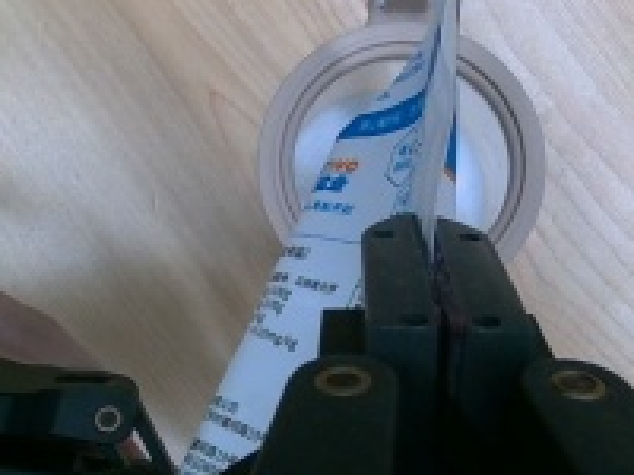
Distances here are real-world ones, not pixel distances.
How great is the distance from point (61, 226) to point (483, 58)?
0.180m

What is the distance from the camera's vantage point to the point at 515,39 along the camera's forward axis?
280 mm

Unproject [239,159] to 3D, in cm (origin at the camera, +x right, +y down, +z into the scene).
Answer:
(-3.1, -3.1, 28.2)

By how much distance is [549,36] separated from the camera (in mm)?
280

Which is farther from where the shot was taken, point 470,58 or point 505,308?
point 470,58

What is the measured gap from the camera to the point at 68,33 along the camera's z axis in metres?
0.286

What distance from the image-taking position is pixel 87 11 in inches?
11.27

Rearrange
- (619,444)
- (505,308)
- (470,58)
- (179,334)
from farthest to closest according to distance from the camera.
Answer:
(179,334), (470,58), (505,308), (619,444)

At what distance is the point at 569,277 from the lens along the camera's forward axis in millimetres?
276

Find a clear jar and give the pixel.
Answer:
(508, 153)

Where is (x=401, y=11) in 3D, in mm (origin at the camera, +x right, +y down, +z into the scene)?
(24, -63, 190)

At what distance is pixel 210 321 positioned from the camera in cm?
28.0

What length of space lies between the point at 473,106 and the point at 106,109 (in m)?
0.157

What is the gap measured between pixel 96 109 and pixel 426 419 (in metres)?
0.238

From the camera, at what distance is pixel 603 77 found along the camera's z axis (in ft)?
0.915

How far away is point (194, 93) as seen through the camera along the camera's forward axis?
0.284 metres

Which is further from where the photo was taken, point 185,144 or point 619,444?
point 185,144

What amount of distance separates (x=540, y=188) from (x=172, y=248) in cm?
15.3
